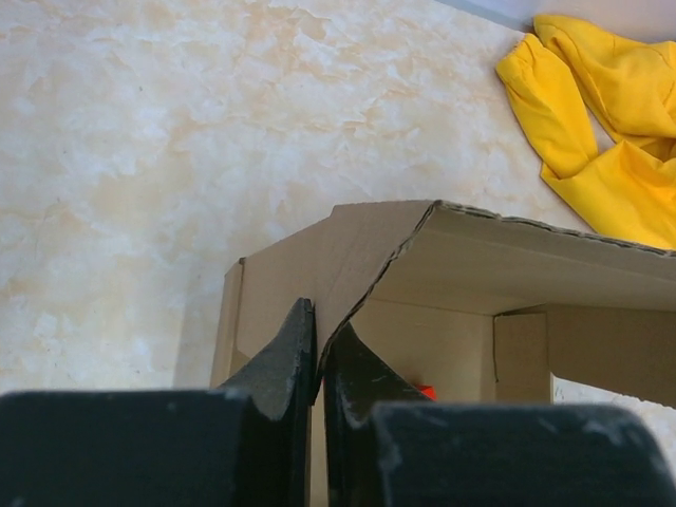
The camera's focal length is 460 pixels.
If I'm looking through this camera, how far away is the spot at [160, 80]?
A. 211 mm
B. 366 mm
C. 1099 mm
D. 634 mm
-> B
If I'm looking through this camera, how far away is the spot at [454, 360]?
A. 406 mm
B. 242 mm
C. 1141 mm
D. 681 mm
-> A
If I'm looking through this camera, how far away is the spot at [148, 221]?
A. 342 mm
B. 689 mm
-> A
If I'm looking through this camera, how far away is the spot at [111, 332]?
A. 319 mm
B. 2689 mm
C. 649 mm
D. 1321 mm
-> A
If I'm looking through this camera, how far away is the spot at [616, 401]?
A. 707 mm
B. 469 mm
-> B
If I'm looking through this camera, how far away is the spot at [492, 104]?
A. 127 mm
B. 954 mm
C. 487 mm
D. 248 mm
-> C
